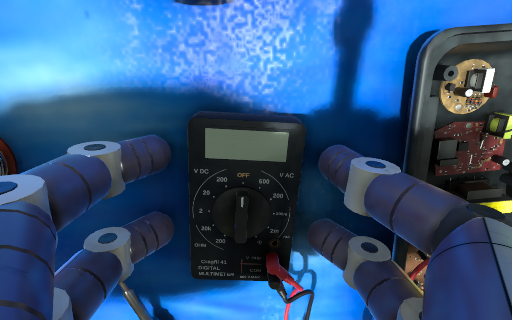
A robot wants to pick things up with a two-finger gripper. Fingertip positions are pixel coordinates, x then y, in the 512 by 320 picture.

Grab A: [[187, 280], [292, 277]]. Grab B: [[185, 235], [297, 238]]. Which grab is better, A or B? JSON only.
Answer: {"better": "B", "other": "finger_hits_object"}

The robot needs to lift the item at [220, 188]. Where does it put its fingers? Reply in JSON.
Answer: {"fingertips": [[184, 197], [302, 199]]}

